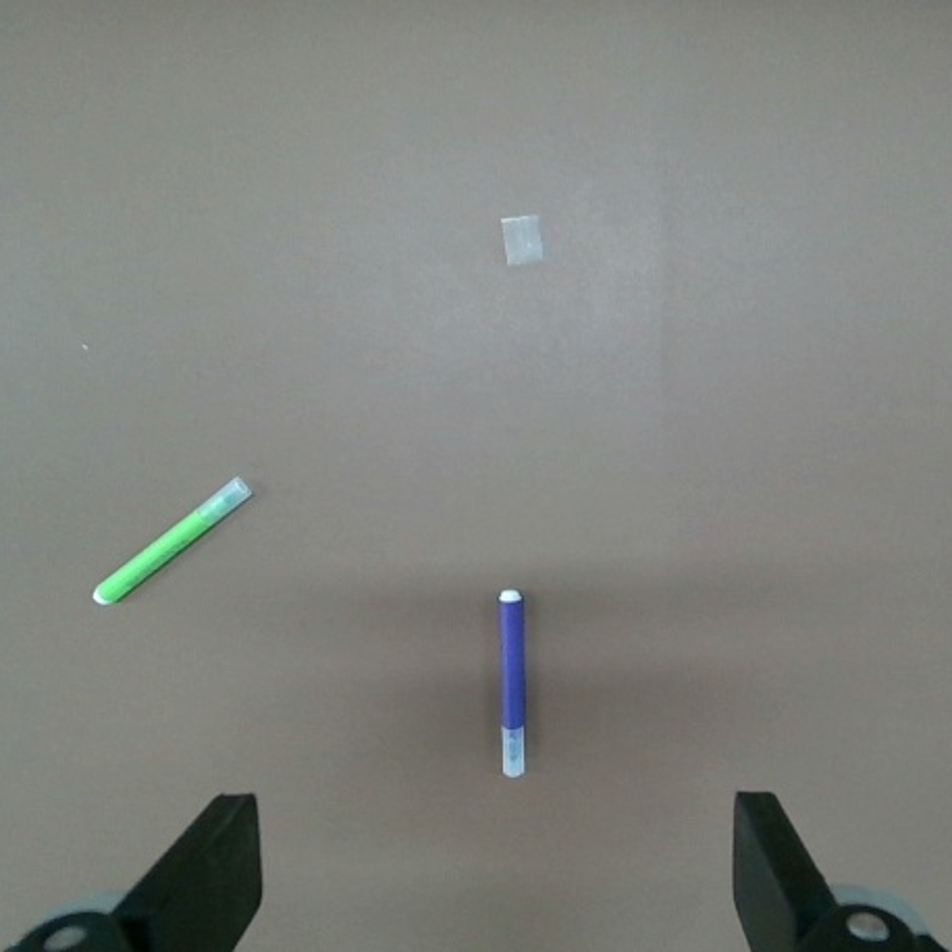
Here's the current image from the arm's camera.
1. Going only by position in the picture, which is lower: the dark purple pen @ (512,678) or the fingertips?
the fingertips
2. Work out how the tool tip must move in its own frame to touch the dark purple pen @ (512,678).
left by 1.6 cm, down by 8.9 cm, forward by 38.4 cm
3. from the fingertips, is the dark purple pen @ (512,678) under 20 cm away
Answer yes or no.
no
